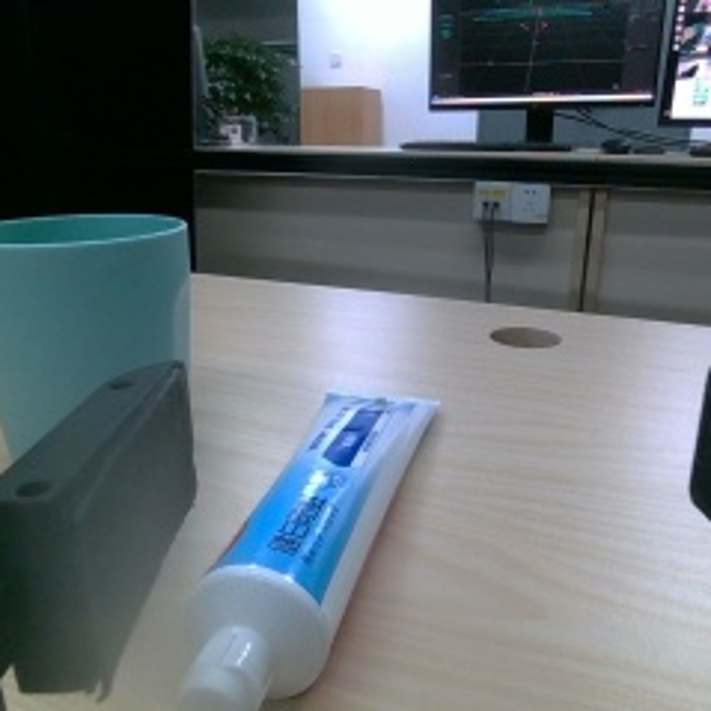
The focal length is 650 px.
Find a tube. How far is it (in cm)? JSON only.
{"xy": [266, 605], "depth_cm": 15.1}
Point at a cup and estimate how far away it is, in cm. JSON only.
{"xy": [72, 281], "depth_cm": 21.9}
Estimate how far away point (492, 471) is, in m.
0.275
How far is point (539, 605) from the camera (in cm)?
19.8
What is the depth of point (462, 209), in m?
1.487
